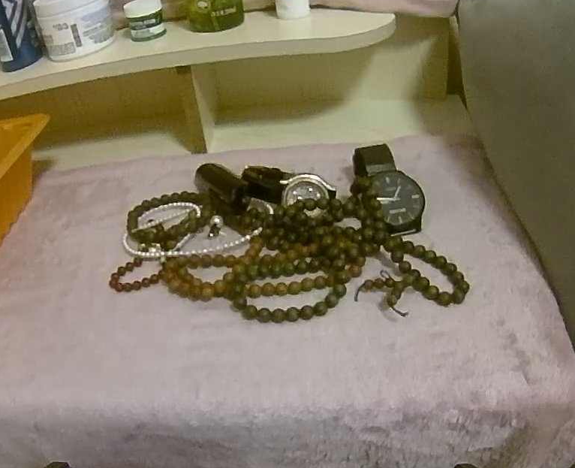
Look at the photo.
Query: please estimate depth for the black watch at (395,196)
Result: approximately 15.8 inches
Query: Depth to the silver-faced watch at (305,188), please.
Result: approximately 16.0 inches
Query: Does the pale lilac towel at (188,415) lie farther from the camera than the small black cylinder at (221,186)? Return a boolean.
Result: false
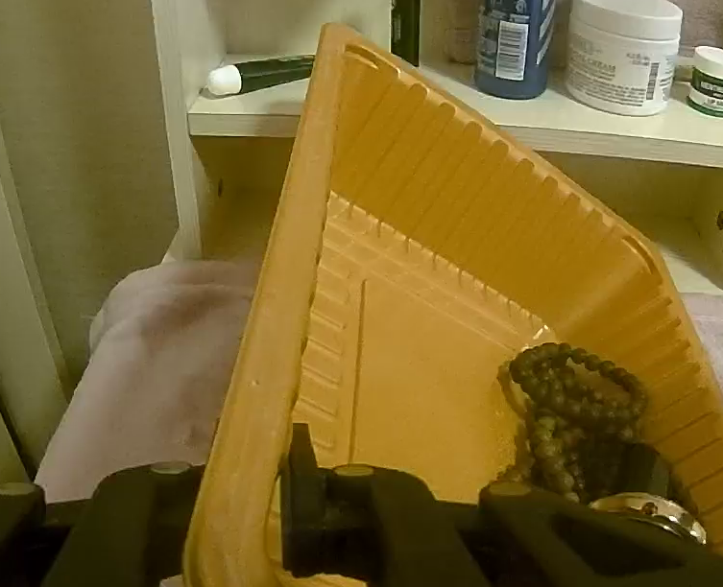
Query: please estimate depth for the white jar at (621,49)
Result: approximately 13.5 inches
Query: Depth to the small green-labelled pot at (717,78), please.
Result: approximately 14.3 inches
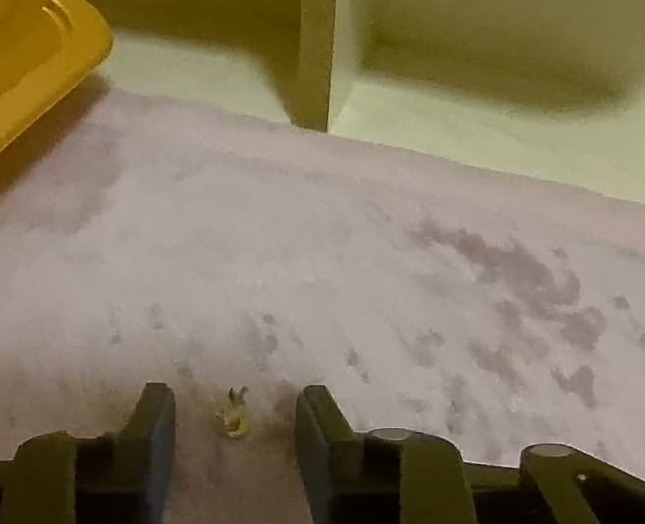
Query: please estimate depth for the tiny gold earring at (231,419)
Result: approximately 6.9 inches
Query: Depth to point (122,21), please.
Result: approximately 13.7 inches
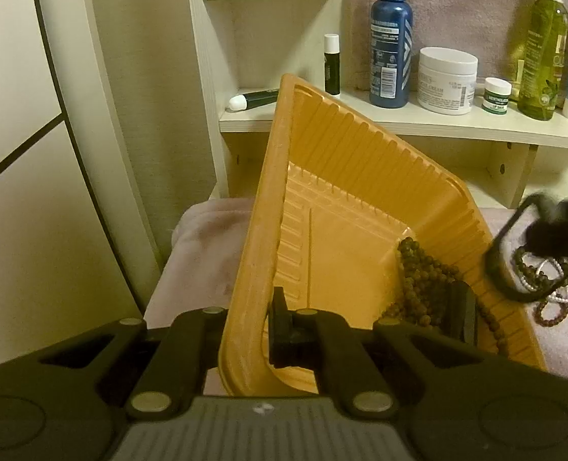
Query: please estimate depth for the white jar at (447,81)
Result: approximately 12.8 inches
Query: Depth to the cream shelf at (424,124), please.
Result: approximately 13.3 inches
